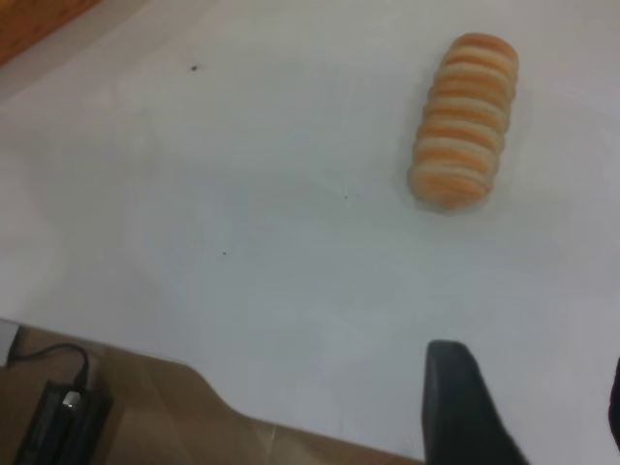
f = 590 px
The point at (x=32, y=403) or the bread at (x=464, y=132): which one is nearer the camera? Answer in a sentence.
In the comparison between the point at (x=32, y=403) and the bread at (x=464, y=132), the closer to the camera is the bread at (x=464, y=132).
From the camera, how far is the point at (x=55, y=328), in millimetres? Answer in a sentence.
The point at (x=55, y=328) has a depth from the camera of 434 millimetres.
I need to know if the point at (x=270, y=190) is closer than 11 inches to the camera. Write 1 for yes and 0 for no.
0
